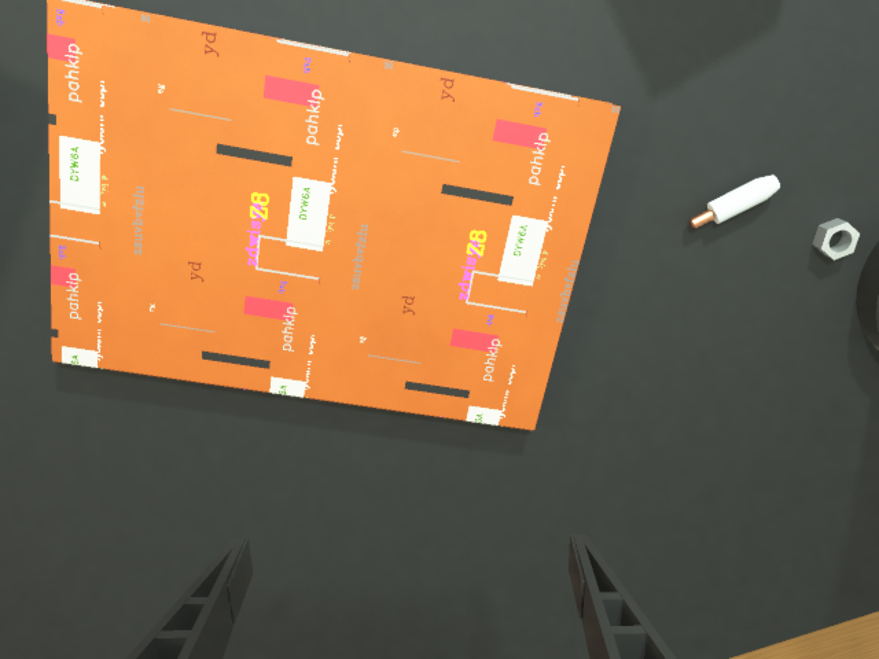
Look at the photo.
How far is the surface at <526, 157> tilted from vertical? Approx. 90°.
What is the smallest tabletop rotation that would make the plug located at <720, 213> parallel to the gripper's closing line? Approx. 27°.
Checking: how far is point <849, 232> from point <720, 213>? Approx. 65 mm.
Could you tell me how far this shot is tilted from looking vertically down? Approx. 22°.
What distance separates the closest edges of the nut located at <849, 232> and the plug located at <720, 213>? Approx. 32 mm.
